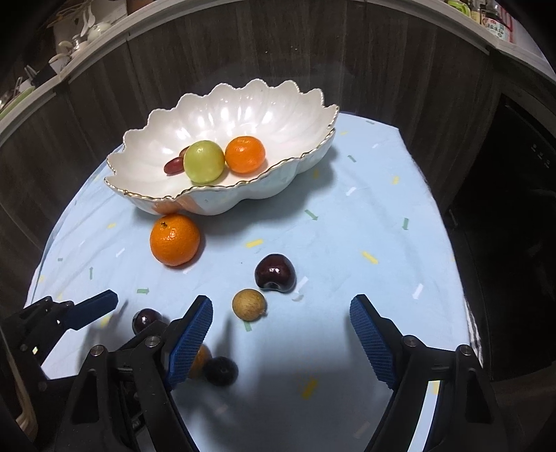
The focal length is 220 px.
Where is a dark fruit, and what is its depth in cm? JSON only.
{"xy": [275, 273], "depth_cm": 14.9}
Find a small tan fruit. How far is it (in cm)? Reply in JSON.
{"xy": [247, 303], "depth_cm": 13.8}
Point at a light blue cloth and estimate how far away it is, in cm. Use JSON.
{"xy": [308, 389], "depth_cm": 11.6}
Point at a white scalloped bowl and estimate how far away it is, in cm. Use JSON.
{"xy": [292, 123], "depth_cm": 27.0}
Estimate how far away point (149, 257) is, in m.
0.184
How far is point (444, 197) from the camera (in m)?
0.587
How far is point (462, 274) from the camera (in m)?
0.502
